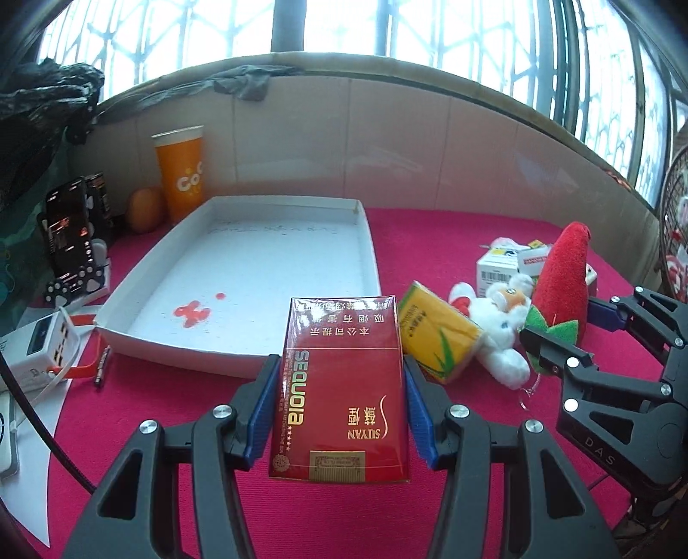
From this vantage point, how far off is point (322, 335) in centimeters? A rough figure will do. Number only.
11
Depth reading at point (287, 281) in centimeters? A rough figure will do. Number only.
29
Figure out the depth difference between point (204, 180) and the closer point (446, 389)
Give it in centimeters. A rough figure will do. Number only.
21
